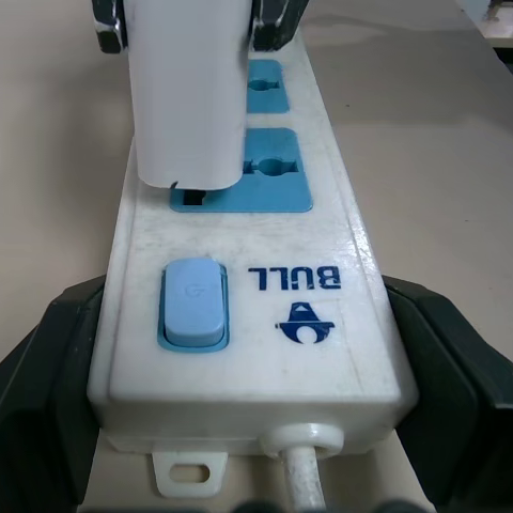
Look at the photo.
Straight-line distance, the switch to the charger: 1.5 inches.
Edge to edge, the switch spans 0.4 inches.
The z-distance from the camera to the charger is 2.9 inches.
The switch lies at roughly 3.0 inches from the camera.
